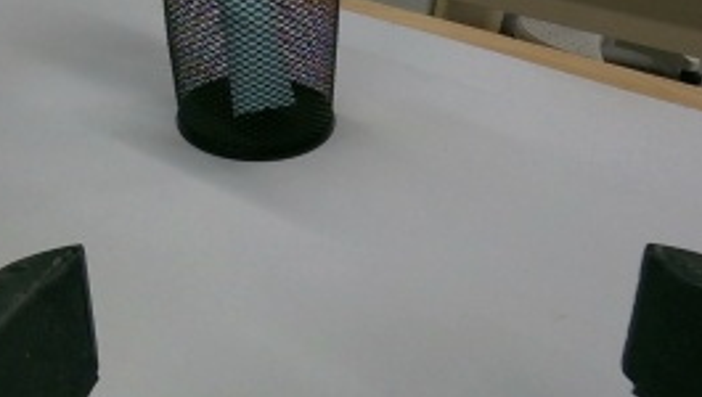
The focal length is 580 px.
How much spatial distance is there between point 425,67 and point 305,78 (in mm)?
137

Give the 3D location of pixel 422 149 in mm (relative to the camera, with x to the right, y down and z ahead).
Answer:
(36, -25, 299)

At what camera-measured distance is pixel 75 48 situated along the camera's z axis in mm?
362

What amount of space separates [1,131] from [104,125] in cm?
5.0

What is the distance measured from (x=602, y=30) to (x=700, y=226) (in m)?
1.239

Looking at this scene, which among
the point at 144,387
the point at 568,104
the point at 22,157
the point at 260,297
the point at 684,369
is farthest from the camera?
the point at 568,104

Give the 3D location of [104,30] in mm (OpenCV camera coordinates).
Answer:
(-171, -116, 392)

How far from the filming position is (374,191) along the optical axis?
26.5 centimetres

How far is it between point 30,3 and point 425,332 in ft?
1.298

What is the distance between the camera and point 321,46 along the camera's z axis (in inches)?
10.61

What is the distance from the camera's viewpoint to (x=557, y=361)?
19.5 cm

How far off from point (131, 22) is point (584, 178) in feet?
1.042

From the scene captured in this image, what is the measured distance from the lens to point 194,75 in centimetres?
26.2

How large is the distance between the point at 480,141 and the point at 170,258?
175 millimetres

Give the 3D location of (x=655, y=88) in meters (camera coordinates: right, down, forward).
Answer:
(0.218, -0.078, 0.434)

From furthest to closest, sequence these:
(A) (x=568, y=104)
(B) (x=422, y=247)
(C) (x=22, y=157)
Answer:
1. (A) (x=568, y=104)
2. (C) (x=22, y=157)
3. (B) (x=422, y=247)

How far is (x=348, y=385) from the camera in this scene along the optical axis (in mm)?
179

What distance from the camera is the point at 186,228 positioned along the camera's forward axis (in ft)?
0.761

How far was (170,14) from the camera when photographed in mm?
257

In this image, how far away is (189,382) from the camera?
17.3 centimetres

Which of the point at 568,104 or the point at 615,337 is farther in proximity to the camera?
the point at 568,104

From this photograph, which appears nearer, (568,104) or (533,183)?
(533,183)

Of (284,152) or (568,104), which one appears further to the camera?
(568,104)
